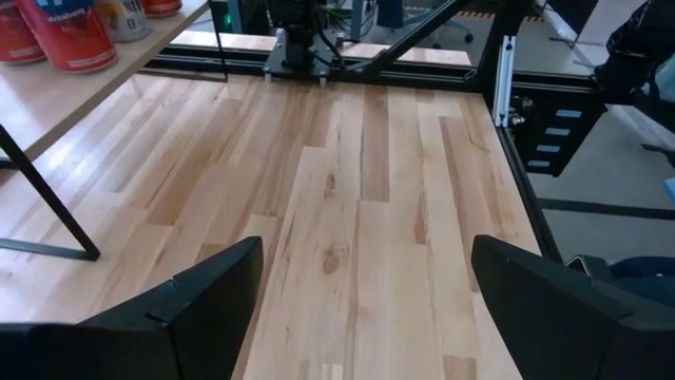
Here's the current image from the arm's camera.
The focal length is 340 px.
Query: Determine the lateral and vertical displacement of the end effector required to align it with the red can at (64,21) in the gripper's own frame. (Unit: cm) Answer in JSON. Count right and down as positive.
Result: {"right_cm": -28.2, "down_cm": -10.0}
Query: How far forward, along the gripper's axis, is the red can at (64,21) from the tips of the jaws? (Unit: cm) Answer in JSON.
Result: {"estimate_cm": 27.3}
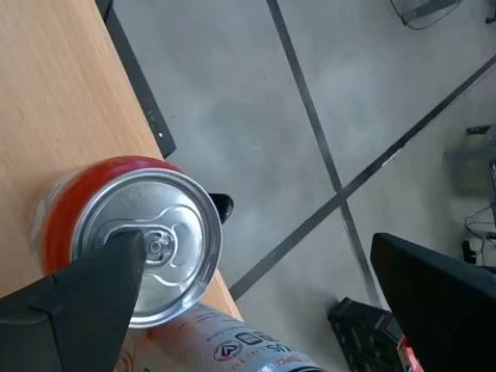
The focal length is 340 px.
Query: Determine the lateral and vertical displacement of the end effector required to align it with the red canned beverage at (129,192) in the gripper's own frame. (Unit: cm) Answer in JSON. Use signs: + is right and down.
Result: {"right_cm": -4.6, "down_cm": -1.4}
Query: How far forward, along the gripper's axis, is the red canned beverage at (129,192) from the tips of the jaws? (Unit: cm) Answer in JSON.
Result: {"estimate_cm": 0.9}
